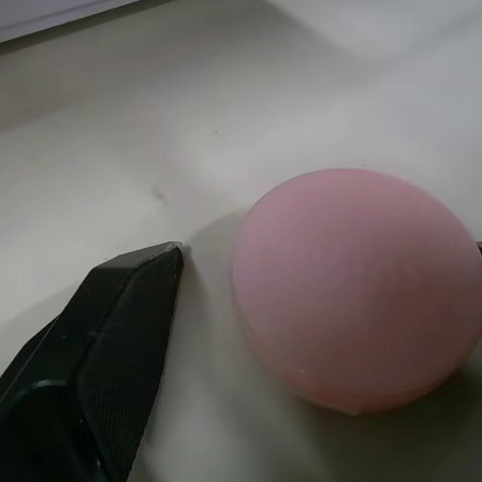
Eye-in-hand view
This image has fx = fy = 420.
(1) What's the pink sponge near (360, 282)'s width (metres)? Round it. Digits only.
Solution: 0.05
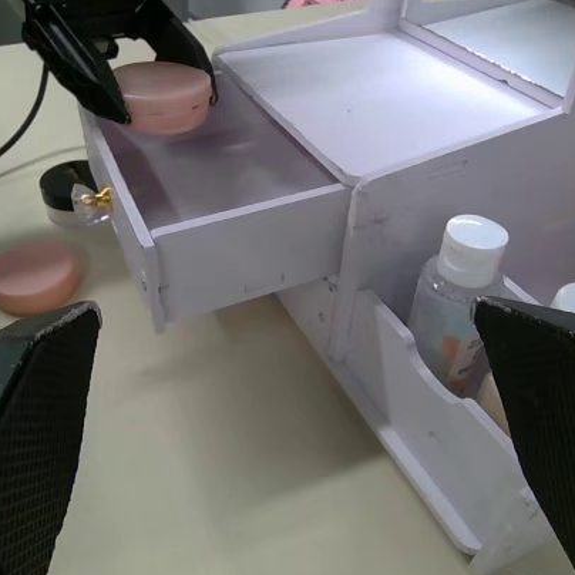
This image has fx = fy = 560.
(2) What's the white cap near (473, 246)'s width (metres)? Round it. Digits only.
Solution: 0.02
